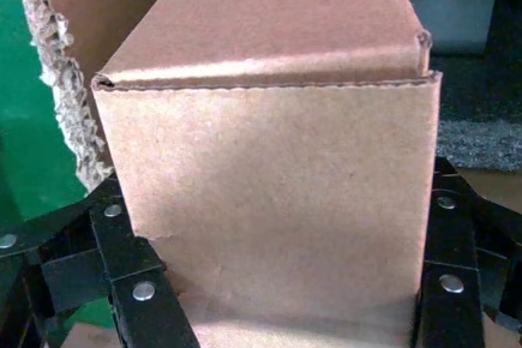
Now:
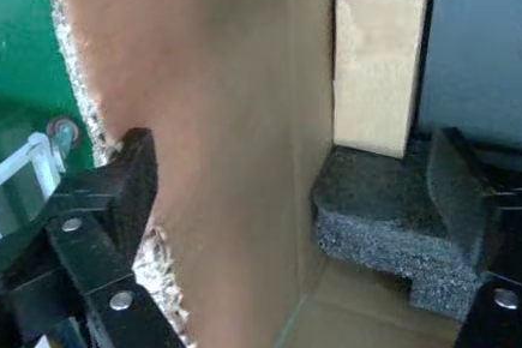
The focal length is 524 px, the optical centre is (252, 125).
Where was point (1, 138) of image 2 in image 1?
out of view
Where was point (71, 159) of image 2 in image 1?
out of view
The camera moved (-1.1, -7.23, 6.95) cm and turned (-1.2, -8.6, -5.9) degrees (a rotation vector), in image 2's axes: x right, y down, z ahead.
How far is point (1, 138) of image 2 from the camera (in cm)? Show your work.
In image 1: out of view, so can't triangulate
Estimated depth ≈ 142.8 cm
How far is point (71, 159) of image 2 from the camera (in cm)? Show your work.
In image 1: out of view, so can't triangulate
Estimated depth ≈ 130.0 cm
